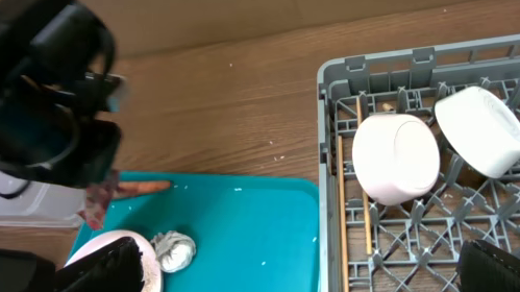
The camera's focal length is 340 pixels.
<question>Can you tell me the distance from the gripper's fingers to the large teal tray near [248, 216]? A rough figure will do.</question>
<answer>17 in</answer>
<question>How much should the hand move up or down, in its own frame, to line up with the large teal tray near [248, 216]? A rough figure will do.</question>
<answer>down by 10 in</answer>
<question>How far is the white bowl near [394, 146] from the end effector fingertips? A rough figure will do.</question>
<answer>12 in</answer>
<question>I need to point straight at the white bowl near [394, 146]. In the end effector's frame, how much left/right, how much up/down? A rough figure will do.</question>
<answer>right by 4 in and down by 4 in</answer>
